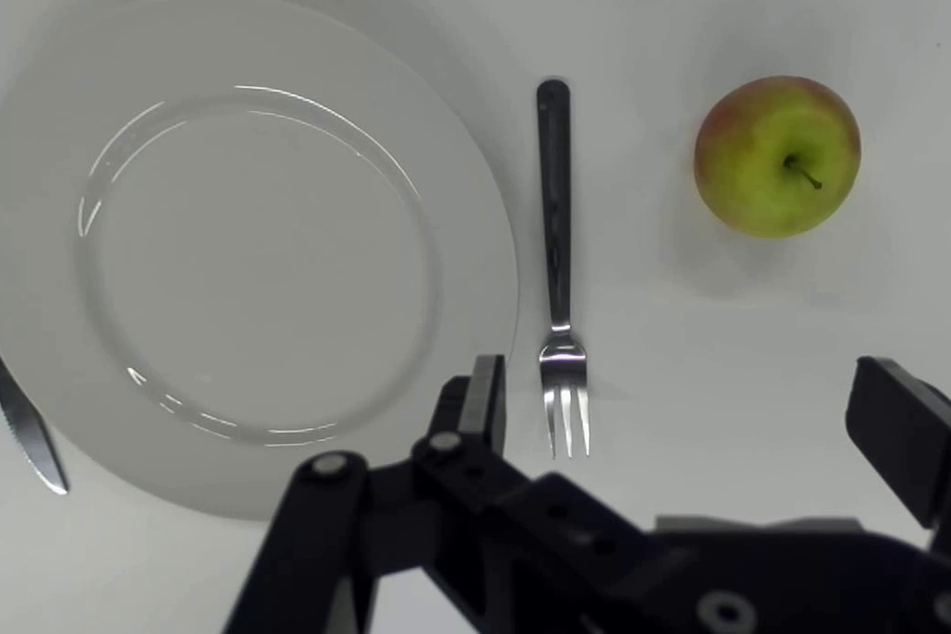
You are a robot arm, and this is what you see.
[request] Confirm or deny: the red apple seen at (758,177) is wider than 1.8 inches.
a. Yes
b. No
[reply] a. Yes
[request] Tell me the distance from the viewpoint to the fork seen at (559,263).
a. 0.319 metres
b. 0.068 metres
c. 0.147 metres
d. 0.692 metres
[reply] a. 0.319 metres
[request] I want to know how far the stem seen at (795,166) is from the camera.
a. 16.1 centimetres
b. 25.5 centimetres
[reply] b. 25.5 centimetres
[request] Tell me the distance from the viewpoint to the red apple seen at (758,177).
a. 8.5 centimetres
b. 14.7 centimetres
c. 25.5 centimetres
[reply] c. 25.5 centimetres
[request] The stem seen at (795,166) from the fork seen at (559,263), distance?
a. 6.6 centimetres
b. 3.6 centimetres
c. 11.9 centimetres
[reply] c. 11.9 centimetres
